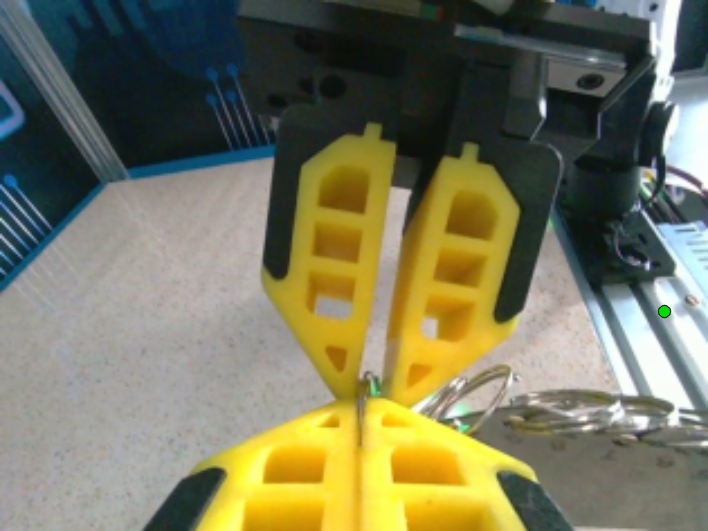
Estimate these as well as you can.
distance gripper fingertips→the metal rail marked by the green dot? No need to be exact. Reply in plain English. About 348 millimetres.
